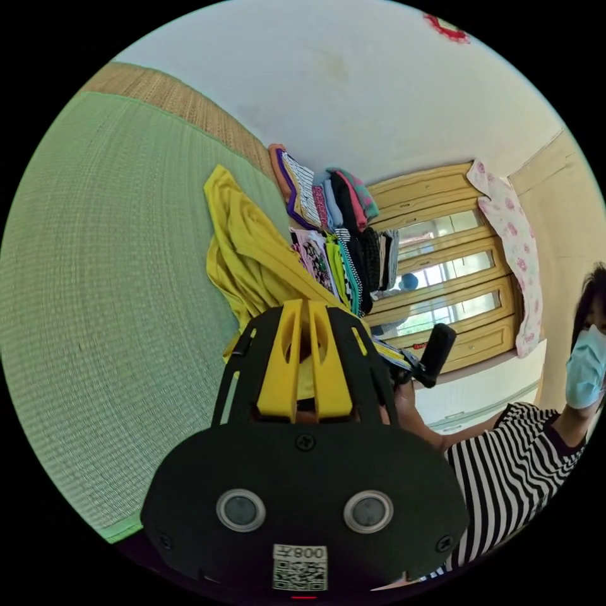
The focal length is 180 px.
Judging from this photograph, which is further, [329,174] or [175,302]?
[329,174]

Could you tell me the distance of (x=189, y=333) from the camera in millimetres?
311

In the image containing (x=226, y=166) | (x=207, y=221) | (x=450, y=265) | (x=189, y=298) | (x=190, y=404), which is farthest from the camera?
(x=450, y=265)

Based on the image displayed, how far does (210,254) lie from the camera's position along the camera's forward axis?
400 mm

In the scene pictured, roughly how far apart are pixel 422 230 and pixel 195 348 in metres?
2.254

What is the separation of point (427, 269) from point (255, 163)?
195.2 cm

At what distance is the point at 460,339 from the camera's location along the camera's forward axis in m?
1.659

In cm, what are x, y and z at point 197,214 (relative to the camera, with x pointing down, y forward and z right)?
(-25.0, 38.2, -28.5)

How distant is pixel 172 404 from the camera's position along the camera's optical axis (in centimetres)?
23.1

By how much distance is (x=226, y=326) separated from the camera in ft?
1.328

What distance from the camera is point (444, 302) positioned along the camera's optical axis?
1.705 metres

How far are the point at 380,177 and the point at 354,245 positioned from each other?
1.545 m

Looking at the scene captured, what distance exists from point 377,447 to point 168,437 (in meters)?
0.341

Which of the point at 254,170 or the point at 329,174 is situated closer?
the point at 254,170

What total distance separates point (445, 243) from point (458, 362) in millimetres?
1467

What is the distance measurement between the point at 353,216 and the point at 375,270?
521mm

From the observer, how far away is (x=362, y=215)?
1439 mm

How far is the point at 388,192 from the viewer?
167.2 centimetres

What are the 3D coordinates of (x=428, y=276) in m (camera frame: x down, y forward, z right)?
(-0.367, 1.729, 1.408)

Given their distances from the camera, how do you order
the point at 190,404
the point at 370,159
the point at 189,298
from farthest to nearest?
the point at 370,159 > the point at 189,298 > the point at 190,404

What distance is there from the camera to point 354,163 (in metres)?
1.341

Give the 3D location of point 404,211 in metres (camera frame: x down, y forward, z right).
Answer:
(-1.086, 1.637, 1.112)

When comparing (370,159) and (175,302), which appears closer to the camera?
(175,302)
